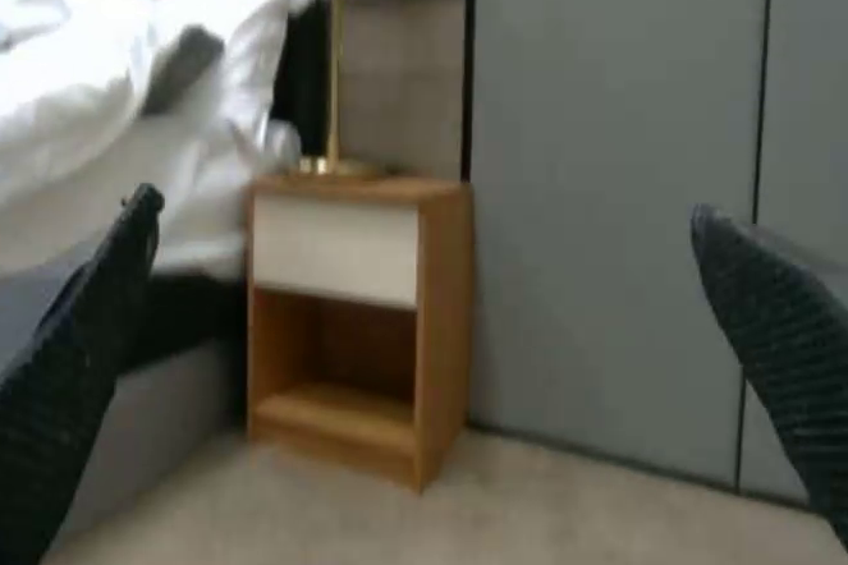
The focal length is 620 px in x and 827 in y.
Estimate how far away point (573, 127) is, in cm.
125.3
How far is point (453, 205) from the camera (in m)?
1.231
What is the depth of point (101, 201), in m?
0.958
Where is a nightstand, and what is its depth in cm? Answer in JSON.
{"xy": [362, 325], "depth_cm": 145.3}
